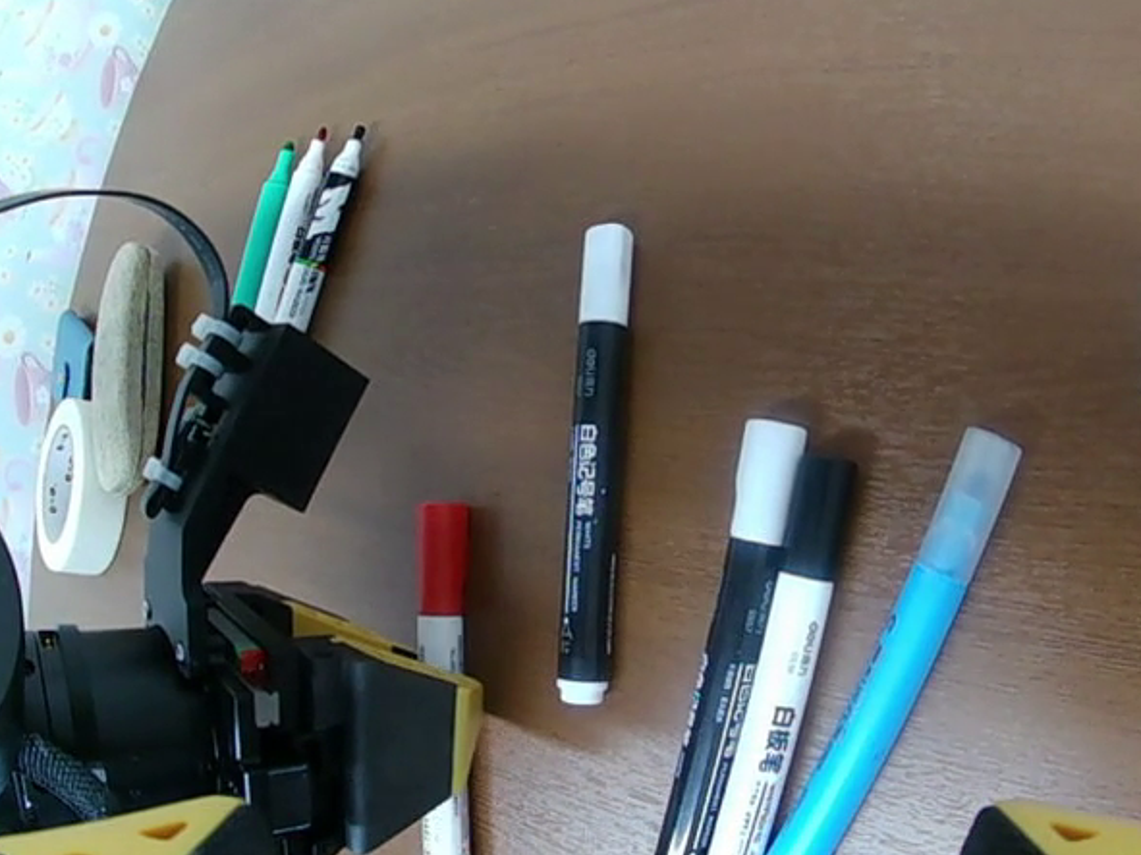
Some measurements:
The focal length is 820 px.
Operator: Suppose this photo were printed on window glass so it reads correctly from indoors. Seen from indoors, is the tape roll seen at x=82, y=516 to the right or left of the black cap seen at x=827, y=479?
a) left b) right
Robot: a
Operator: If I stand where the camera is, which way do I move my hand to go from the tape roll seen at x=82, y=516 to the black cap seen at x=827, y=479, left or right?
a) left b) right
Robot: b
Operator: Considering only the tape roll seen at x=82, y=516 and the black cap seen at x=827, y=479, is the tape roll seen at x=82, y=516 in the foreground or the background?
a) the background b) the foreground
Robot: a
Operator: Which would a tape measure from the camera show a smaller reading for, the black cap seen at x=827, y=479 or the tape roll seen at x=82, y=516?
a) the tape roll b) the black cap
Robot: b
